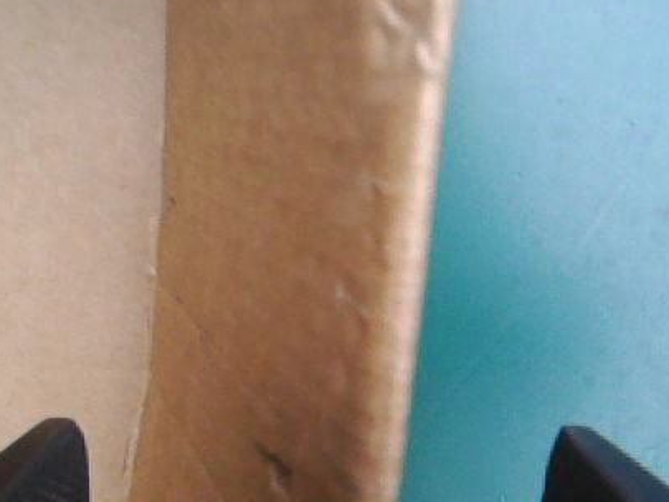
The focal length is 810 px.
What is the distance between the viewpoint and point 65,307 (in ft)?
0.636

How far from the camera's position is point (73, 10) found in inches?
7.17

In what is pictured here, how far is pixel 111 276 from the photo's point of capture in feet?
0.627

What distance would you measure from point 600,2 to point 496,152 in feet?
0.118

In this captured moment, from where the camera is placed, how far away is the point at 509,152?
0.177 metres

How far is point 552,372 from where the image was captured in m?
0.184

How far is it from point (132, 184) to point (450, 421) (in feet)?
0.299

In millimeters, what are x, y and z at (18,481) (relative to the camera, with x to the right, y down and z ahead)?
(-37, 27, 95)

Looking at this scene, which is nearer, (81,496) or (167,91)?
(81,496)

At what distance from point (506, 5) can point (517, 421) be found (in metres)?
0.091

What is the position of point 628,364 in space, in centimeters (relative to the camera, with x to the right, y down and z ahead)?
(6.4, 2.5, 18.1)

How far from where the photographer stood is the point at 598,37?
6.75 inches

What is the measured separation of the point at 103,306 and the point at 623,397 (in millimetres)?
121

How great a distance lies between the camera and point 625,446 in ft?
0.604

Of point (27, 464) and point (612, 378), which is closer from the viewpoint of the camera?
point (27, 464)

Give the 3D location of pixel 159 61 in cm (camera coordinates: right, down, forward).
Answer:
(-3.9, -4.2, 18.2)

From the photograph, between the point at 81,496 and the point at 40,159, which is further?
the point at 40,159

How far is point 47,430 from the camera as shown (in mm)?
110

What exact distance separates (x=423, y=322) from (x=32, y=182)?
0.097 m

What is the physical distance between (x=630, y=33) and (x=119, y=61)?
0.358 feet

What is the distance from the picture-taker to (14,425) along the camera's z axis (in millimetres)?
200
